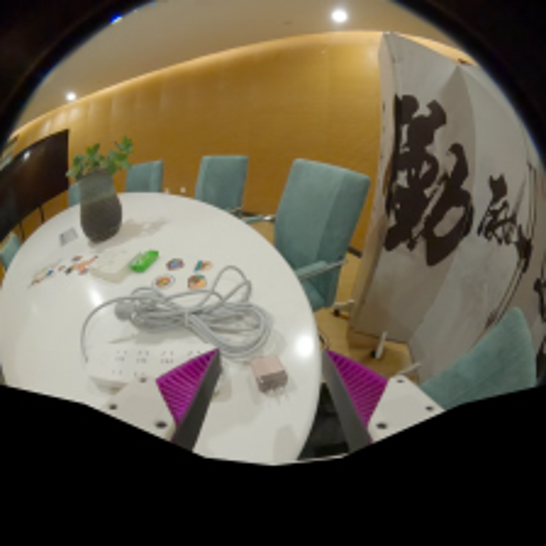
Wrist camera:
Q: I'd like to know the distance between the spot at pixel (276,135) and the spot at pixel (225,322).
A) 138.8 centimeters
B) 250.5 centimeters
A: B) 250.5 centimeters
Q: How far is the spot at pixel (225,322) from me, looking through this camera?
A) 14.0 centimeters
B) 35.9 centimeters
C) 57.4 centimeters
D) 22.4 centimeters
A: B) 35.9 centimeters
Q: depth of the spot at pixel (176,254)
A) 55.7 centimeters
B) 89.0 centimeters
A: A) 55.7 centimeters
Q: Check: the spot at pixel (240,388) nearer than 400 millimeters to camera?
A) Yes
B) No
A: A) Yes
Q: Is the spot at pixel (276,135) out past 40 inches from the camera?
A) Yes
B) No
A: A) Yes
